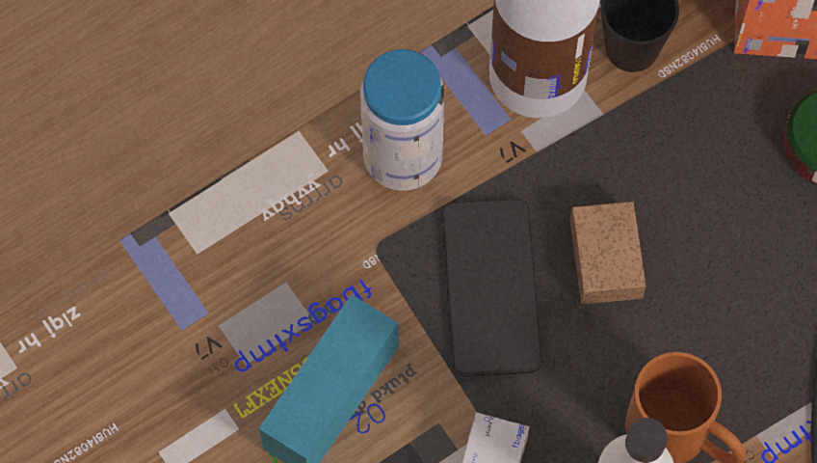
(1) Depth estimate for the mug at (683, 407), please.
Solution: about 2.0 m
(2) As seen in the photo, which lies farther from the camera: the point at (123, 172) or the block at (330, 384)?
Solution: the point at (123, 172)
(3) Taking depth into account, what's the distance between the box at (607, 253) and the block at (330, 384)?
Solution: about 0.3 m
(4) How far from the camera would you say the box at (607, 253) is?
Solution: about 2.0 m
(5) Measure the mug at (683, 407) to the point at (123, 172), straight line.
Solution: about 1.0 m
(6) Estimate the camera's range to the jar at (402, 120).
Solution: about 1.9 m
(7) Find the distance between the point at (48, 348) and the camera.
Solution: about 2.0 m
